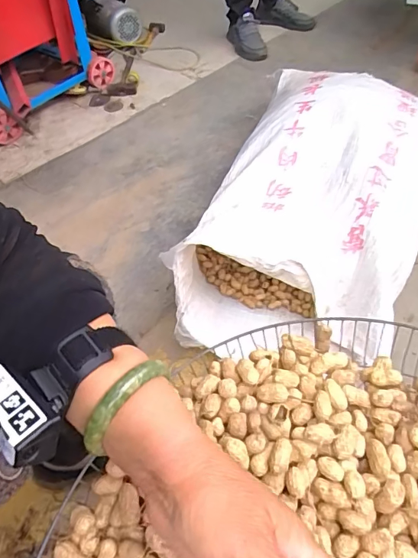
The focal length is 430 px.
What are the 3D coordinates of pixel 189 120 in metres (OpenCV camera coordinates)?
(-0.062, -0.516, 1.345)

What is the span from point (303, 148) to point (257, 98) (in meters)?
0.53

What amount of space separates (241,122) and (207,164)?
0.24m

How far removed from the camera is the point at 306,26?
181.5cm

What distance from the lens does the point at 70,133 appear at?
131.1 centimetres

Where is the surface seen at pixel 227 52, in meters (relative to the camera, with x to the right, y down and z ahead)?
(0.073, -0.910, 1.632)

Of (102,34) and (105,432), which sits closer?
(105,432)

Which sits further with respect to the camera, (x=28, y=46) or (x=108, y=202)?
(x=28, y=46)

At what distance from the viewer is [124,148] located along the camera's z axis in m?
1.27

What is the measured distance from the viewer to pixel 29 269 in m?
0.33

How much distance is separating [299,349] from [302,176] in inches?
24.53

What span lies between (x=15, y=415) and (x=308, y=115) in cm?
90.3

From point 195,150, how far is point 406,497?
1.10 meters

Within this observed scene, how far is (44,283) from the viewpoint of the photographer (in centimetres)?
32.6

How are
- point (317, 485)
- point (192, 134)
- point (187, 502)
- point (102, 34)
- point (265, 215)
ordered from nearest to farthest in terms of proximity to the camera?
point (187, 502)
point (317, 485)
point (265, 215)
point (192, 134)
point (102, 34)

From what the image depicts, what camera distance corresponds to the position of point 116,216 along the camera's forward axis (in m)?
1.13

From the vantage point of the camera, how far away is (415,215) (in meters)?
0.92

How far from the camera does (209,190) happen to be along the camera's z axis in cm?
116.4

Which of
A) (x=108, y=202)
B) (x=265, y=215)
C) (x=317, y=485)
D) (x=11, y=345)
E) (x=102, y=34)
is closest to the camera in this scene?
(x=11, y=345)

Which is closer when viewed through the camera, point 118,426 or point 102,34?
point 118,426

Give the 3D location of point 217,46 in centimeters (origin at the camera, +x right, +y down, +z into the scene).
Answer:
(3.4, -96.7, 168.6)

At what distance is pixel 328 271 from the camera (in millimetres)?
897

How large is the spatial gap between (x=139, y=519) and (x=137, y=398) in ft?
0.36
